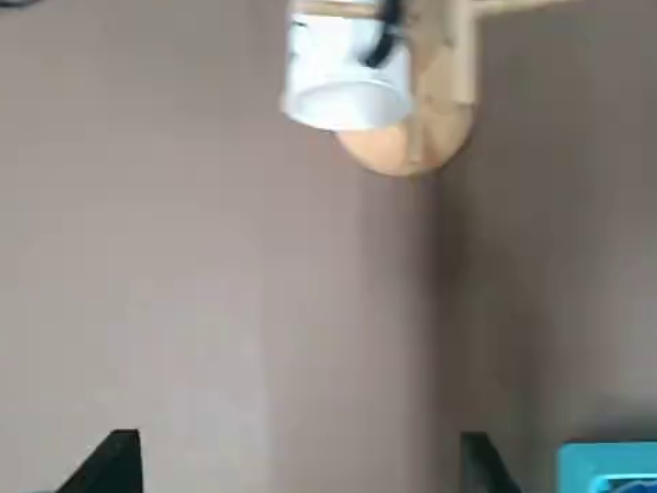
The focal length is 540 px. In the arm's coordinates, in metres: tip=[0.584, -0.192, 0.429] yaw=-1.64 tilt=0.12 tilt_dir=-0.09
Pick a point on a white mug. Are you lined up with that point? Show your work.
White mug: at (334, 92)
Going straight down, the gripper lands at: (330, 307)
Gap right in the image ≈ 0.007 m
Gap up in the image ≈ 0.171 m
Image right, in the arm's axes = (cos(yaw), sin(yaw)) = (cos(-1.64), sin(-1.64)) = (-0.069, -0.998)
Image up, in the arm's axes = (-sin(yaw), cos(yaw)) = (0.998, -0.069)
Move = gap right × image right + gap up × image up = 0.007 × (-0.069, -0.998) + 0.171 × (0.998, -0.069) = (0.170, -0.019) m
Target = tip + move = (0.584, -0.192) + (0.170, -0.019) = (0.754, -0.211) m
Distance to move = √(0.170² + (-0.019)²) = 0.171 m
Lined up (within 0.02 m)? 0.171 ≥ 0.02, so no
